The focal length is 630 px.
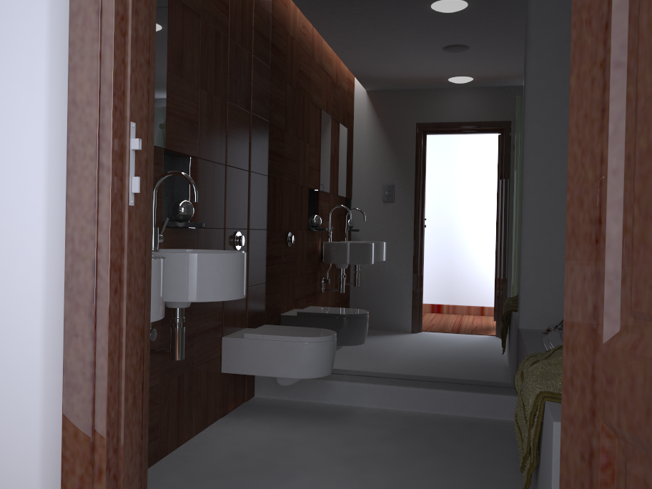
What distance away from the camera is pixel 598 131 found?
2.51 feet

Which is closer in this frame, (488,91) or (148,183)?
(148,183)

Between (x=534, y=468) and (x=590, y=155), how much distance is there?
1568 millimetres

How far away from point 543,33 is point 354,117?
1.10 meters

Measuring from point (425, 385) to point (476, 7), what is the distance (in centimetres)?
208

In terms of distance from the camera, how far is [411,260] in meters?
3.55

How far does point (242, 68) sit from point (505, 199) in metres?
1.57

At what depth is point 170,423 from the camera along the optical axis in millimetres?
2668

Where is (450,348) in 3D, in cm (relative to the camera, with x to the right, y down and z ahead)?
(68, 57, 351)

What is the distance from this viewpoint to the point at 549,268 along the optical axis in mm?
3400

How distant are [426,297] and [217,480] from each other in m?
1.60

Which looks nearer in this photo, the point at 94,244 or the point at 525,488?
the point at 94,244

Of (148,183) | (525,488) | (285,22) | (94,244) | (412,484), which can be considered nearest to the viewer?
(94,244)

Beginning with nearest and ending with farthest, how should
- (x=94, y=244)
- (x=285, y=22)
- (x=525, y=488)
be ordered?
(x=94, y=244) < (x=525, y=488) < (x=285, y=22)

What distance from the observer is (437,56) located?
3.50 m

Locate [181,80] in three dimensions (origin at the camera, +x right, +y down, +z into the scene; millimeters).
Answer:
(-613, -698, 2682)

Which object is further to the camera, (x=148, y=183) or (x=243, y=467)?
(x=243, y=467)

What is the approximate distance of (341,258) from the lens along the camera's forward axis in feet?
12.0

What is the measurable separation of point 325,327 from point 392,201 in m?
0.82

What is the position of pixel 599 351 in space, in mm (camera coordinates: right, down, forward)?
(324, 127, 758)

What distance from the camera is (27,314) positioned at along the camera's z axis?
1.10m

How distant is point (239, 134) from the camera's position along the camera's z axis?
130 inches

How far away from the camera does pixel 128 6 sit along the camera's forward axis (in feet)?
3.35
